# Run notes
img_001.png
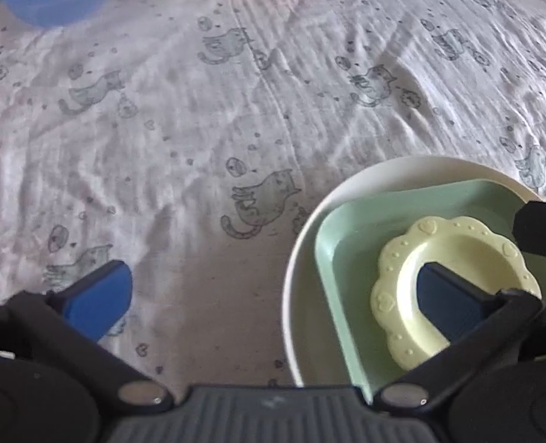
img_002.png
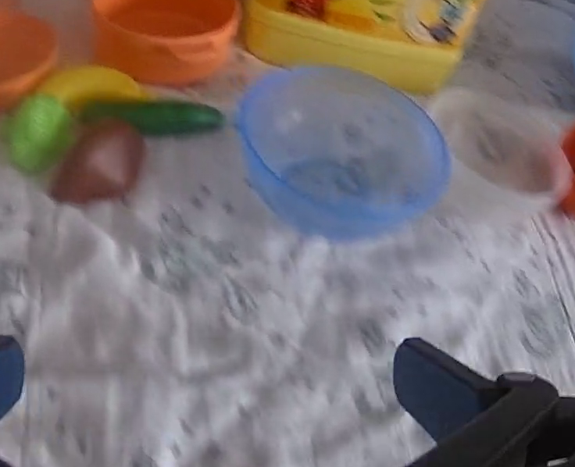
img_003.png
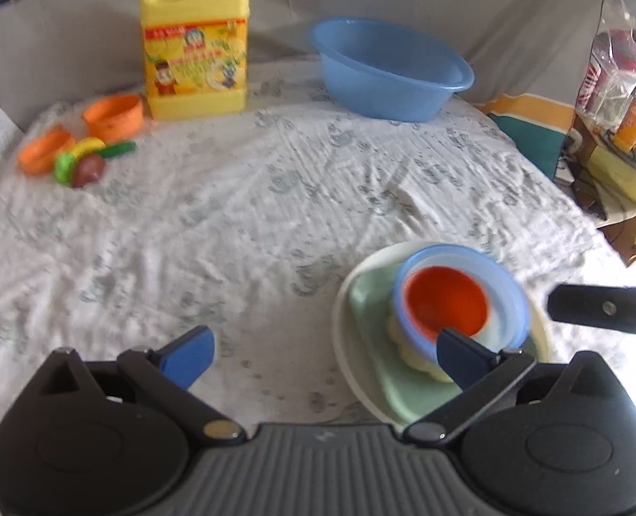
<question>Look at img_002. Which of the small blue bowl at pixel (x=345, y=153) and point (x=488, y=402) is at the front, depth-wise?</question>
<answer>That would be point (x=488, y=402).</answer>
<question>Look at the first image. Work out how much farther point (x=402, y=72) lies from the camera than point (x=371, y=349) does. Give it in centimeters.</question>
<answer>Roughly 10.5 centimeters.</answer>
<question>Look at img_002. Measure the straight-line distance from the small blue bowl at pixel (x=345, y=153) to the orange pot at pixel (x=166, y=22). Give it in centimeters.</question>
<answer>Around 15.2 centimeters.</answer>
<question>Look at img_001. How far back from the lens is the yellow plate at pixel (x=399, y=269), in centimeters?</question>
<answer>Looks like 21.8 centimeters.</answer>
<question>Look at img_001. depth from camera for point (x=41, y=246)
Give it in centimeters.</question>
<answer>The depth is 21.2 centimeters.</answer>
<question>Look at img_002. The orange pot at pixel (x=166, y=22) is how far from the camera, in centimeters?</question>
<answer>36.5 centimeters, roughly.</answer>
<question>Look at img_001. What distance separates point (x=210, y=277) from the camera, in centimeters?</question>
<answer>Roughly 21.8 centimeters from the viewpoint.</answer>
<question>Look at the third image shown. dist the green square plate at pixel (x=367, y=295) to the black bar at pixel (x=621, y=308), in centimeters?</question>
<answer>I get 19.7 centimeters.</answer>
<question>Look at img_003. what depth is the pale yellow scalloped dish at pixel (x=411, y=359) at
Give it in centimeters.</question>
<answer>Depth: 23.7 centimeters.</answer>
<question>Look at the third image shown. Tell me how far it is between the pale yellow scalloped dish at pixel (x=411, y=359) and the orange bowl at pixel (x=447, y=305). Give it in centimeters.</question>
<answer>5.2 centimeters</answer>
